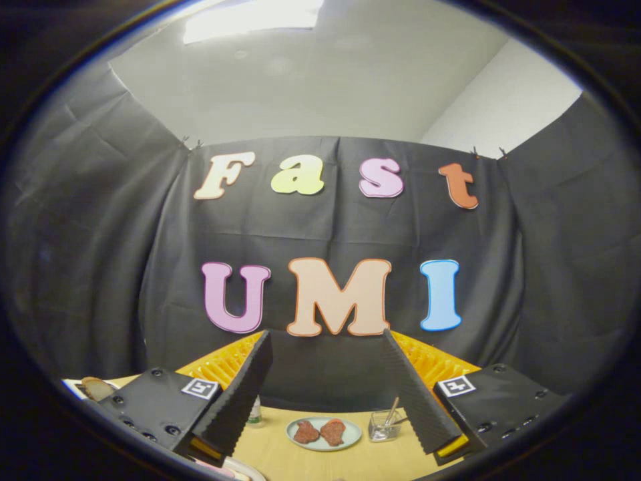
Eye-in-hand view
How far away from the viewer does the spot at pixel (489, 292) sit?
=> approximately 22.1 inches
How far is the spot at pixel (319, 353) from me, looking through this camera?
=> approximately 23.9 inches
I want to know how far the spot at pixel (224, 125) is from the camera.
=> approximately 68.6 inches
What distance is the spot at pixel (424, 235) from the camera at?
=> approximately 26.5 inches
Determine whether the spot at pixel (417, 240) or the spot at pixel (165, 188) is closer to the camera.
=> the spot at pixel (417, 240)
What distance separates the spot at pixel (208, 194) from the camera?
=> approximately 32.1 inches
